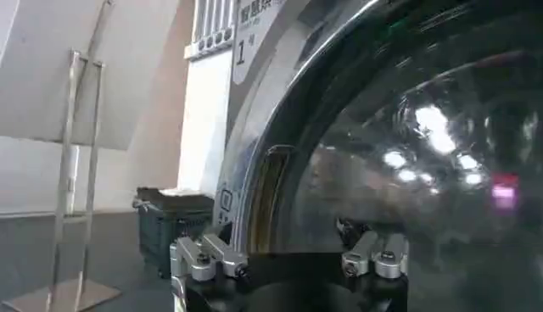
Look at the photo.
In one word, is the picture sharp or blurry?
Blurry
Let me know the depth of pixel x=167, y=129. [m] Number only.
3.21
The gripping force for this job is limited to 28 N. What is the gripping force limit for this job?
28 N
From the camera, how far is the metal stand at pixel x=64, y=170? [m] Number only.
1.13
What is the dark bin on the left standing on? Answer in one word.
Floor
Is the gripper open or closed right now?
The gripper is open.
